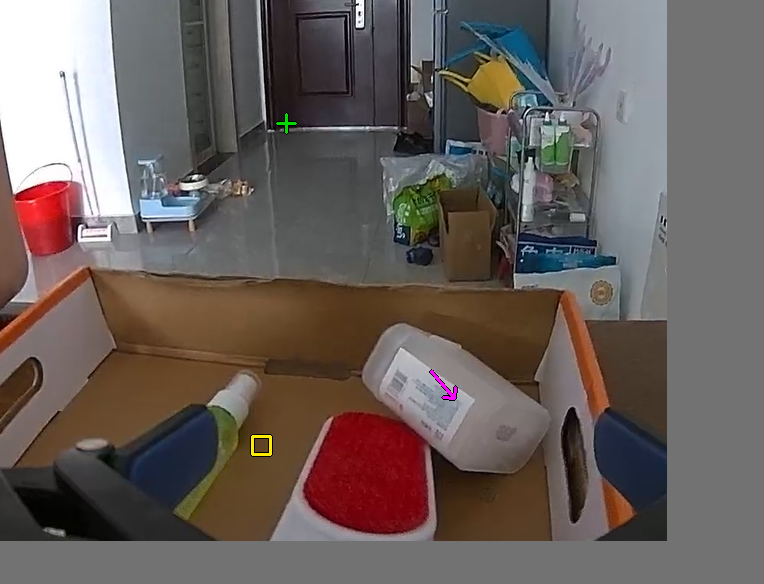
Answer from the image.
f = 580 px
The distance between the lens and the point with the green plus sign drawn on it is 4.60 metres.
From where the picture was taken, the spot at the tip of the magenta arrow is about 0.26 metres away.
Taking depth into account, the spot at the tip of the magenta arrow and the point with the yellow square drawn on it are 0.12 metres apart.
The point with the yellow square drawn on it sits 0.32 metres from the camera.
